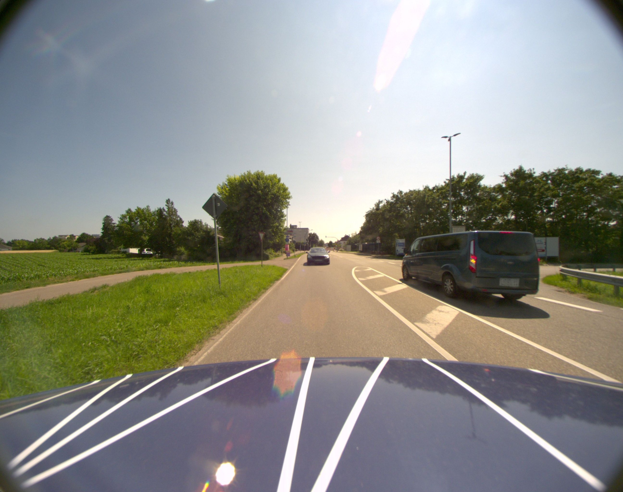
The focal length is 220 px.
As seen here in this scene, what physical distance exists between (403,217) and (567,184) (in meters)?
18.9

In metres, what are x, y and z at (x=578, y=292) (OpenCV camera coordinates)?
(5.28, 0.88, 4.35)

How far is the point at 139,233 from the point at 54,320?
204 feet

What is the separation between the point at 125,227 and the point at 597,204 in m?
84.4

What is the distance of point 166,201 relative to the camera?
49714mm

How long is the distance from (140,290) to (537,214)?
149 ft

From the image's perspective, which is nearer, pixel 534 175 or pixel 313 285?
pixel 313 285

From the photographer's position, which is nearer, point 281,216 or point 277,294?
point 277,294

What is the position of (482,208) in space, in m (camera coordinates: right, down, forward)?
(22.34, -5.21, 28.88)

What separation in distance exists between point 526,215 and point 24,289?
45.9m

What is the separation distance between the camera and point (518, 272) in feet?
14.6

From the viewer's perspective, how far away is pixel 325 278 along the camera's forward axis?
11.2 metres

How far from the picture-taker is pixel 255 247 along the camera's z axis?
42019mm

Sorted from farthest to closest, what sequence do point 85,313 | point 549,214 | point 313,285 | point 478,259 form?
point 549,214 → point 313,285 → point 85,313 → point 478,259

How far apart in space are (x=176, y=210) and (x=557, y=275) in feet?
194

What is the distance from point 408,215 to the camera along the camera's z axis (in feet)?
127

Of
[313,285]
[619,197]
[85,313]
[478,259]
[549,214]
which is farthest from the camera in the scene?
[549,214]

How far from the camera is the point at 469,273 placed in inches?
218

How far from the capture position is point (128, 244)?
54.1 metres

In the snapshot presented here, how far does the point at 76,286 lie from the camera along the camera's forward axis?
11.9 meters

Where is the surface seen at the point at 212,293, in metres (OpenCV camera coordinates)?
(-2.80, 1.26, 6.10)

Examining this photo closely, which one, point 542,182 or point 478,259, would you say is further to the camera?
point 542,182

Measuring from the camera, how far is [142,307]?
6.40 m
